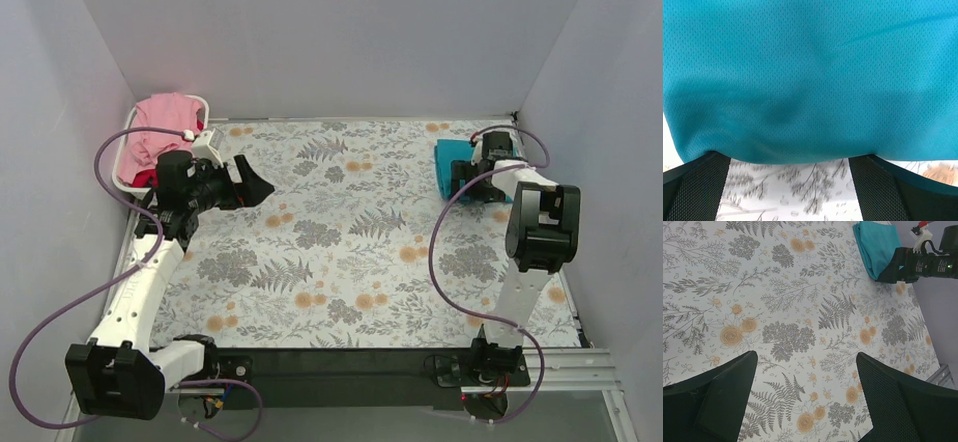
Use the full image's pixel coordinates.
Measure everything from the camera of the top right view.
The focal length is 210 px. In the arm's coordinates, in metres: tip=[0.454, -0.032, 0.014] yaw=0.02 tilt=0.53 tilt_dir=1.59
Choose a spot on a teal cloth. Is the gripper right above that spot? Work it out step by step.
Teal cloth: pixel (790, 67)
Spot straight below the gripper: (788, 148)
Error right in the image ≈ 0.001 m
Error up in the image ≈ 0.059 m
Image right, in the arm's axes = (cos(yaw), sin(yaw)) = (cos(0.02), sin(0.02)) = (1.000, 0.020)
Image up, in the arm's axes = (-sin(yaw), cos(yaw)) = (-0.020, 1.000)
Move = error right × image right + error up × image up = 0.001 × (1.000, 0.020) + 0.059 × (-0.020, 1.000) = (0.000, 0.059) m
Goal = tip + move = (0.454, -0.032) + (0.000, 0.059) = (0.454, 0.027) m
Distance to move = √(0.000² + 0.059²) = 0.059 m
Lined up (within 0.02 m)? 0.059 ≥ 0.02, so no
